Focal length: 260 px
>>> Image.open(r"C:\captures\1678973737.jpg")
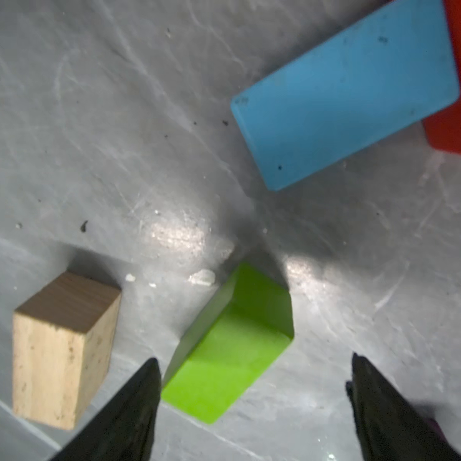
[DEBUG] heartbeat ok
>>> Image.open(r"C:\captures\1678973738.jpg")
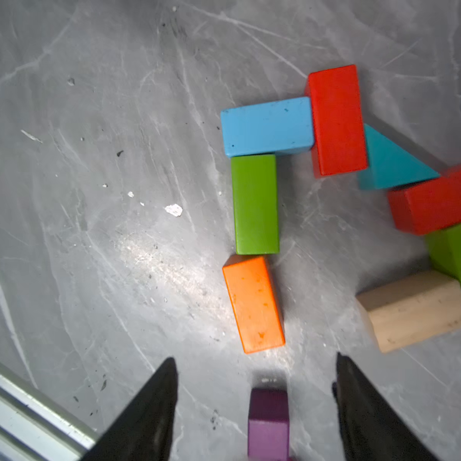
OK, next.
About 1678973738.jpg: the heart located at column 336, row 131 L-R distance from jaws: 5 centimeters right
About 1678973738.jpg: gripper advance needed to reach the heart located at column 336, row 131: 10 centimeters
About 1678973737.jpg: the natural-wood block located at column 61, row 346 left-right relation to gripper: left
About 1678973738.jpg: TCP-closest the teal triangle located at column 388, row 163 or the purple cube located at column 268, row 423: the purple cube
